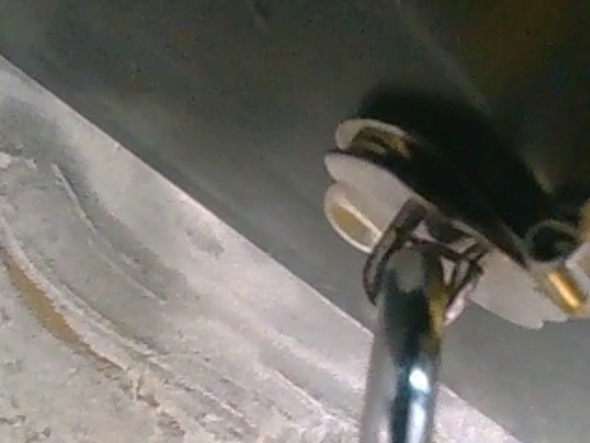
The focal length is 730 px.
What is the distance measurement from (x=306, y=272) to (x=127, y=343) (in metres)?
0.029

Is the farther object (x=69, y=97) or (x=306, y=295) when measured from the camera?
(x=306, y=295)

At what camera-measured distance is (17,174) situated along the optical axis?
9.2cm

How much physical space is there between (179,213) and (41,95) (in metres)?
0.025

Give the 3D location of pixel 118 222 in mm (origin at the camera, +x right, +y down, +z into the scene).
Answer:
(-24, 0, 101)

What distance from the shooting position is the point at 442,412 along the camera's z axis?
14.9 centimetres

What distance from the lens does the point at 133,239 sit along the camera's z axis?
0.336 ft

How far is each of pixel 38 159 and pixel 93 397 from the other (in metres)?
0.033

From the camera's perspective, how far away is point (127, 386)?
104 millimetres

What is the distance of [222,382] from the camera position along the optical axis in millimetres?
114

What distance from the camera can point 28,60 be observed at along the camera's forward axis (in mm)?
85

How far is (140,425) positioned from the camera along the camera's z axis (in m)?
0.107

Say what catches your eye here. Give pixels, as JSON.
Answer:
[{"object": "key", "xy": [395, 376]}]

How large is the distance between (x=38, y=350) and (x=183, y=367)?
22 mm

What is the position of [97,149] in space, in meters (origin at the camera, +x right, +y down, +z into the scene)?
(-0.026, -0.009, 0.098)

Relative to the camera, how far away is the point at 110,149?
0.099 m

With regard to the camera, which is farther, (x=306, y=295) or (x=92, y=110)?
(x=306, y=295)
